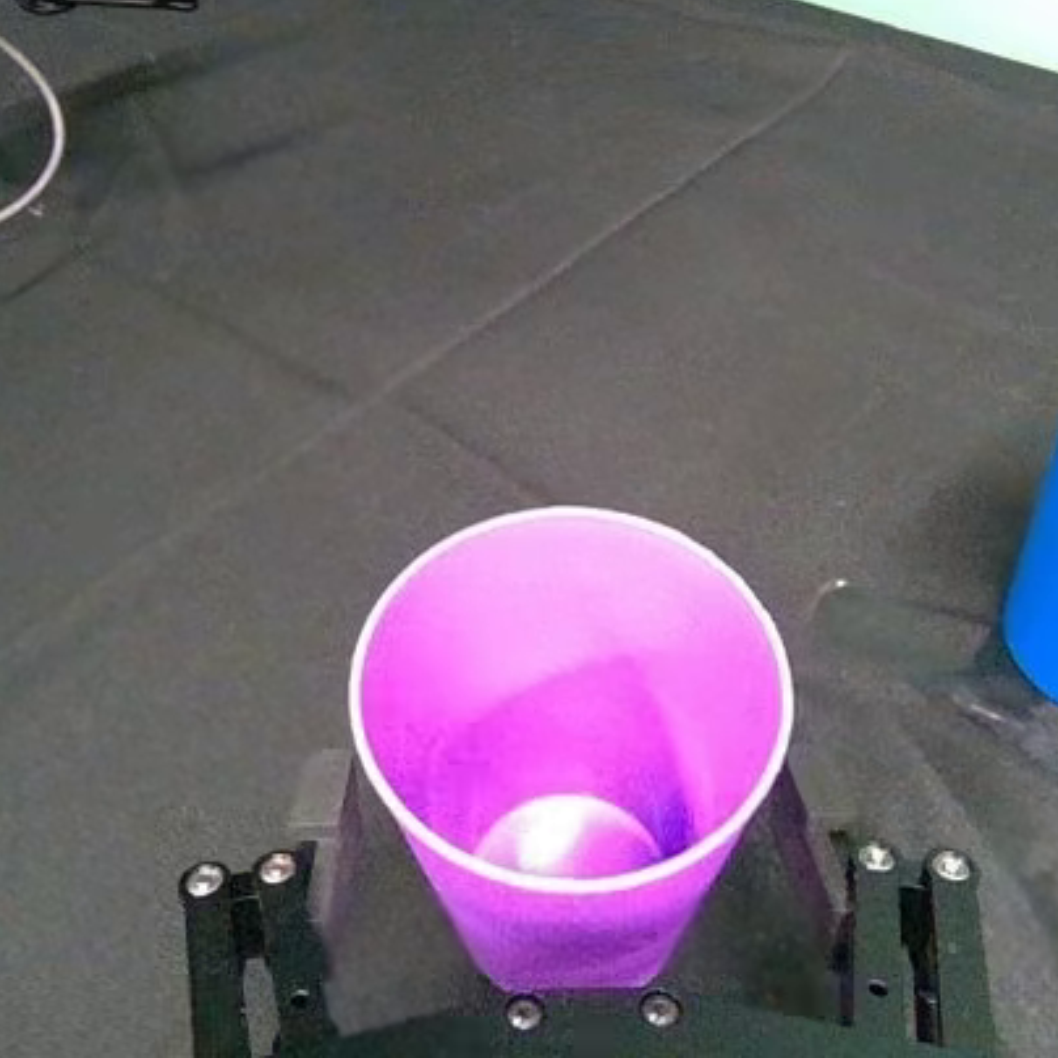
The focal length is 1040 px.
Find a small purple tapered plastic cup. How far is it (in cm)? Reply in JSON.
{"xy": [574, 679], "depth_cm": 19.6}
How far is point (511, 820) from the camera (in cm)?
21.6
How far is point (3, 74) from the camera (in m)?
0.49
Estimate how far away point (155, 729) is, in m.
0.24
